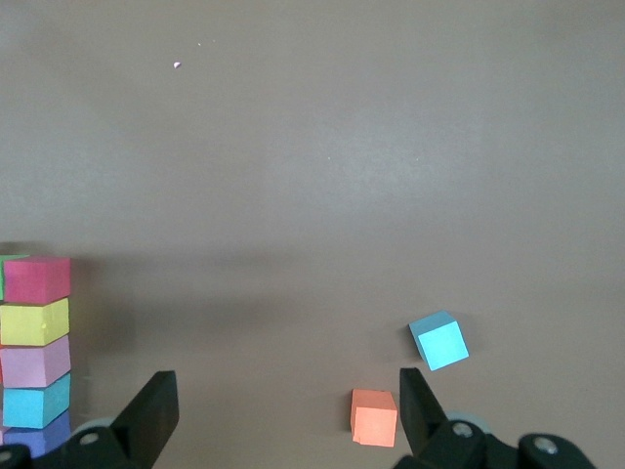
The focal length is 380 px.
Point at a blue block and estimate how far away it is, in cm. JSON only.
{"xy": [437, 334], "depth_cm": 55.9}
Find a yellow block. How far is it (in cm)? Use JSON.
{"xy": [37, 326], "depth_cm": 54.7}
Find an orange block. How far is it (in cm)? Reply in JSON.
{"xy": [374, 409], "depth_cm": 56.9}
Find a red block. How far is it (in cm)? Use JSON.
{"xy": [35, 280], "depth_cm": 54.1}
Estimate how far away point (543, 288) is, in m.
0.60
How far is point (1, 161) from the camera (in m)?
0.58
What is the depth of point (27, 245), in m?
0.59
